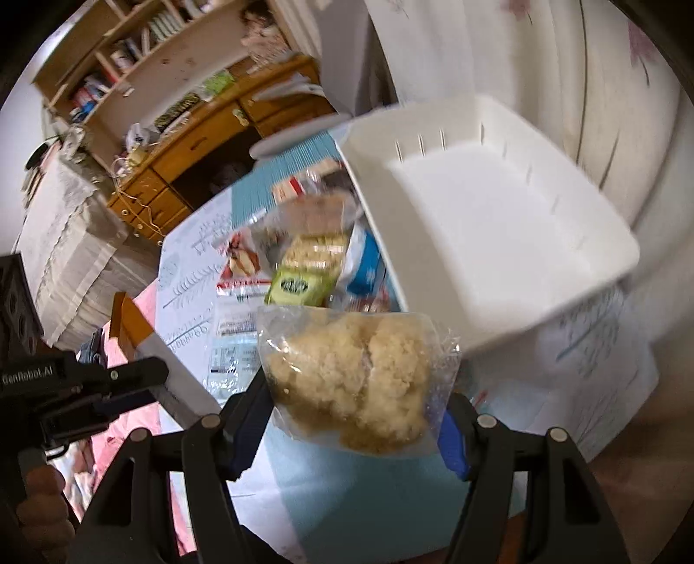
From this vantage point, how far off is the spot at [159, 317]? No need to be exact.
396 mm

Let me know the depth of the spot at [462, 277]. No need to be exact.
260 mm

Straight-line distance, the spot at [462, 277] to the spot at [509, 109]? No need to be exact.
247 mm

